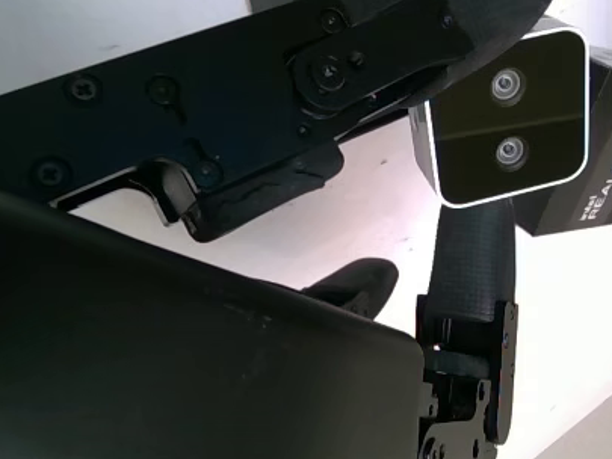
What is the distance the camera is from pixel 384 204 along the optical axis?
0.925 ft

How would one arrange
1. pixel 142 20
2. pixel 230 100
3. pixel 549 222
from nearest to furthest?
1. pixel 230 100
2. pixel 142 20
3. pixel 549 222

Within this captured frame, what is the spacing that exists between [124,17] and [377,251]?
16.5 cm

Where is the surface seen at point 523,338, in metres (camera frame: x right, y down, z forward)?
(0.167, 0.085, 0.446)

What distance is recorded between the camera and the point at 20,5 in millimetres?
168

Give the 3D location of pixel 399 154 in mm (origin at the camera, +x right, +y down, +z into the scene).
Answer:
(43, -34, 268)

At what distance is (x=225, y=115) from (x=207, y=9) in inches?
4.85

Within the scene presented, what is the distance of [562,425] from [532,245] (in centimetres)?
33.7

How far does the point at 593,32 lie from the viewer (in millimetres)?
283

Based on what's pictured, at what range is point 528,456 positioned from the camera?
0.616 metres

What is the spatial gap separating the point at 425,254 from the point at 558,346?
9.51 inches

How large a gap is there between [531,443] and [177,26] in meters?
0.563

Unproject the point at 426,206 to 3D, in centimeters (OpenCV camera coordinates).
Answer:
(6.1, -1.2, 29.7)

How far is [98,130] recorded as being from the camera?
0.077 metres

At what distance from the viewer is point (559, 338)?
482mm

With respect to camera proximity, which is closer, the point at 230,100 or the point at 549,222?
the point at 230,100

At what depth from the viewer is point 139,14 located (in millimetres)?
183

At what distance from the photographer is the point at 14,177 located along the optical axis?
0.073 meters

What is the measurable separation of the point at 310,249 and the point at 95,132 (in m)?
0.203

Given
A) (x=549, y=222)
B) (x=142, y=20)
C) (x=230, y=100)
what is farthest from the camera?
(x=549, y=222)

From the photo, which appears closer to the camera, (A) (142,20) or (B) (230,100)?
(B) (230,100)

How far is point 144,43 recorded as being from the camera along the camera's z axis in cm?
18.9

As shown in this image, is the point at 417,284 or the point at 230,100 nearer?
the point at 230,100
